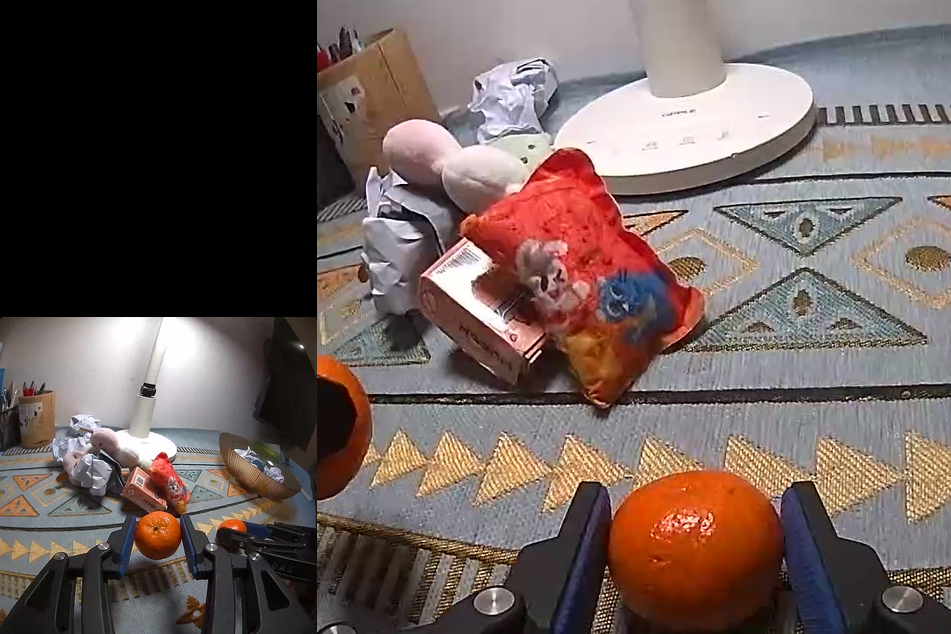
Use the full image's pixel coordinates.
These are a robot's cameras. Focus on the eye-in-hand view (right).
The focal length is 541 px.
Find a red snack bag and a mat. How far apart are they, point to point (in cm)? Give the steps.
Red snack bag: pixel (589, 272), depth: about 17.3 cm
Mat: pixel (861, 279), depth: about 19.3 cm
Offset across the image: about 9.7 cm
Depth offset = 19.3 - 17.3 = 2.0 cm
Straight-line distance = sqrt(offset across the image^2 + depth offset^2) = sqrt(9.7^2 + 2.0^2) = 9.9 cm
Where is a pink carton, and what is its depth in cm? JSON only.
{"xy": [479, 312], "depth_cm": 18.1}
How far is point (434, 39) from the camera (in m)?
0.36
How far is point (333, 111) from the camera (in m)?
0.31
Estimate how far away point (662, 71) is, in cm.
30.0
